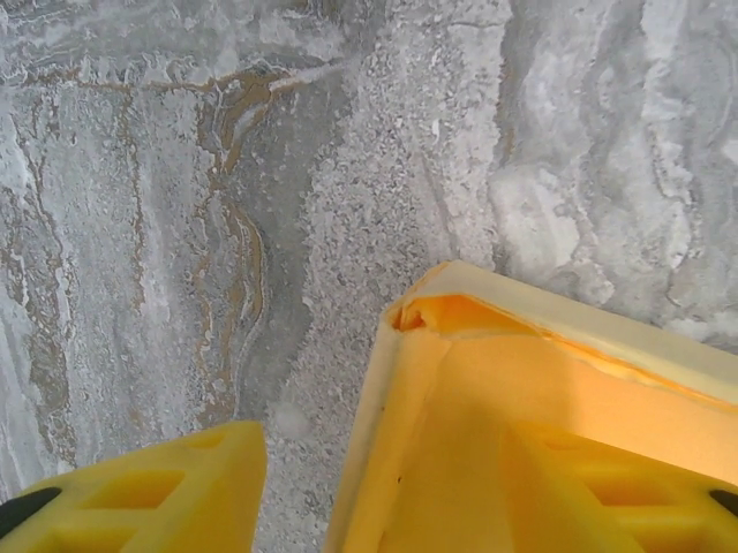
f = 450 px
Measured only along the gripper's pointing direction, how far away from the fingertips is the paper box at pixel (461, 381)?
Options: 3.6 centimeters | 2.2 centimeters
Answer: 2.2 centimeters
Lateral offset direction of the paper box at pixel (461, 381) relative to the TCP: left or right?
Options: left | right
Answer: right
